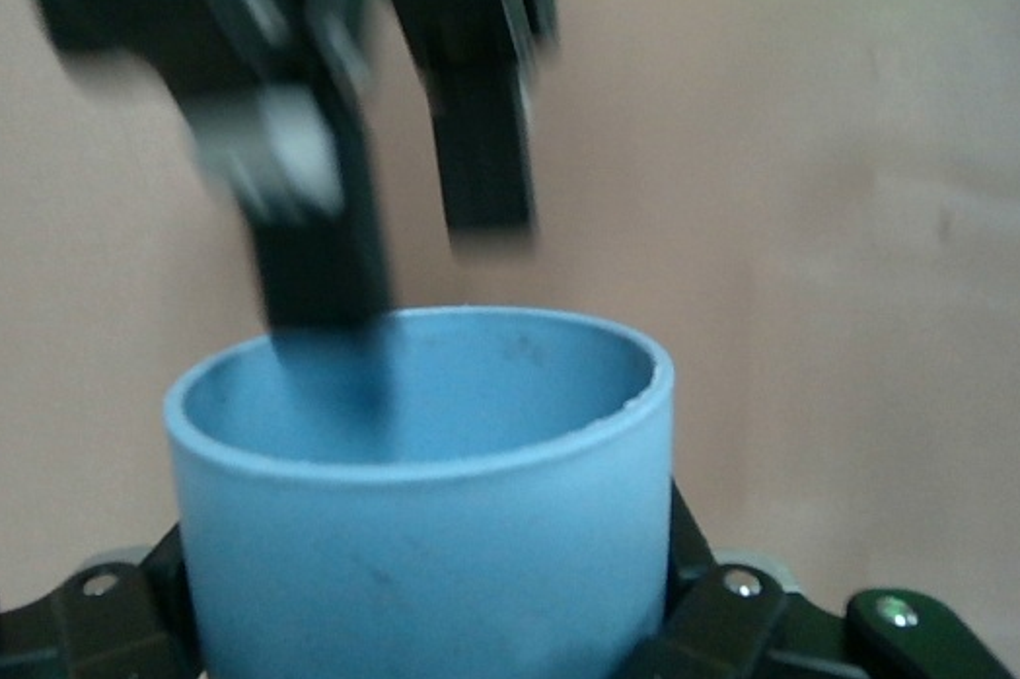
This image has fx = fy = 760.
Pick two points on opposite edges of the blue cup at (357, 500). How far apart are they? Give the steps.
Actual size: about 6.9 cm
Opposite edges: (178, 500), (668, 500)
Size in pixels = 668 - 178 = 490 px
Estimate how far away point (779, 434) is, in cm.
55.3
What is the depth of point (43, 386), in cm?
42.1
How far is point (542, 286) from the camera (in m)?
0.513
